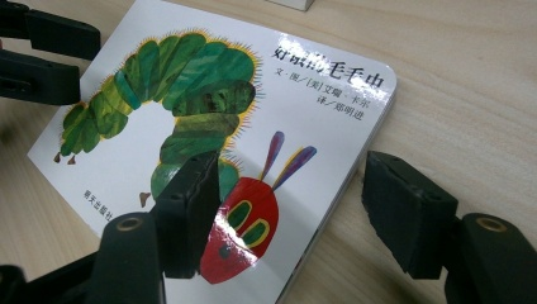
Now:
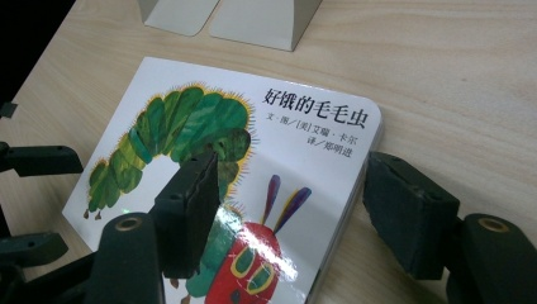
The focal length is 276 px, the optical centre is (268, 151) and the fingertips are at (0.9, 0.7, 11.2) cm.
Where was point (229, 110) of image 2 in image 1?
[234, 61]
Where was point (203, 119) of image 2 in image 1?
[203, 68]
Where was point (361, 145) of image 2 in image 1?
[373, 109]
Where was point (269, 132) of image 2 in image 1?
[276, 87]
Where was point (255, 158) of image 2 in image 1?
[258, 113]
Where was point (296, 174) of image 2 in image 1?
[302, 132]
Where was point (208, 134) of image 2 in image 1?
[207, 84]
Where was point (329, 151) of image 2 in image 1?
[340, 112]
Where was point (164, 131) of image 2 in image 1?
[156, 76]
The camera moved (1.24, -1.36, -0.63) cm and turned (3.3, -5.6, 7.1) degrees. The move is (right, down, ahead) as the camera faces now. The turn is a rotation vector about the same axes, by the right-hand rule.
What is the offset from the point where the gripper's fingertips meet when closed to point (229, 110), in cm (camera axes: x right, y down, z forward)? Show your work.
Same point in image 1: (234, 61)
Lens distortion: small
Without the rotation = (234, 61) rotated by (-3.3, 5.6, -7.1) degrees = (252, 82)
Parallax in y = 82 - 110 = -28 px
Pixels from centre = 82 - 151 = -69 px
Depth = (focal length · move down - pixels from centre · move ahead) / parallax = (276 · (-1.36) - (-69) · (-0.63)) / (-28) = (-375.36 - 43.47) / (-28) = -418.83 / (-28) = 15.0 cm
Right of the camera = (x - centre x) · depth / focal length = (229 - 268) · 15.0 / 276 = -2.1 cm
Down from the camera = (y - centre y) · depth / focal length = (110 - 151) · 15.0 / 276 = -2.2 cm
Offset = (right, down, depth) - fingertips = (-2.1, -2.2, 15.0) - (0.9, 0.7, 11.2) = (-3.0, -2.9, 3.8) cm
Would the fingertips close on that exact spot? no
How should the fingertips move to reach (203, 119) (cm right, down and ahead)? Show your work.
Same point in image 1: (203, 68)
Lens distortion: small
Without the rotation = (203, 68) rotated by (-3.3, 5.6, -7.1) degrees = (223, 93)
Parallax in y = 93 - 119 = -26 px
Pixels from centre = 93 - 151 = -58 px
Depth = (focal length · move down - pixels from centre · move ahead) / parallax = (276 · (-1.36) - (-58) · (-0.63)) / (-26) = (-375.36 - 36.54) / (-26) = -411.9 / (-26) = 15.8 cm
Right of the camera = (x - centre x) · depth / focal length = (203 - 268) · 15.8 / 276 = -3.7 cm
Down from the camera = (y - centre y) · depth / focal length = (119 - 151) · 15.8 / 276 = -1.8 cm
Offset = (right, down, depth) - fingertips = (-3.7, -1.8, 15.8) - (0.9, 0.7, 11.2) = (-4.6, -2.5, 4.6) cm
Would the fingertips close on that exact spot? no
